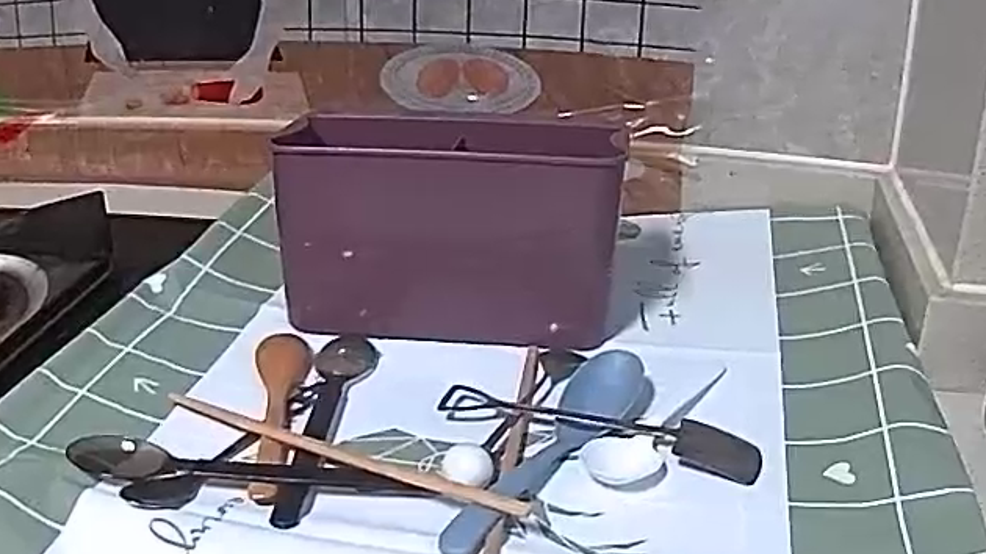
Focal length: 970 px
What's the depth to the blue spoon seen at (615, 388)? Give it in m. 0.462 m
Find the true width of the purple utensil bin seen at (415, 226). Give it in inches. 7.0 in
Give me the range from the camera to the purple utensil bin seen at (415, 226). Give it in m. 0.487 m
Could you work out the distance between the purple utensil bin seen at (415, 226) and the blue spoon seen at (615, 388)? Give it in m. 0.133 m
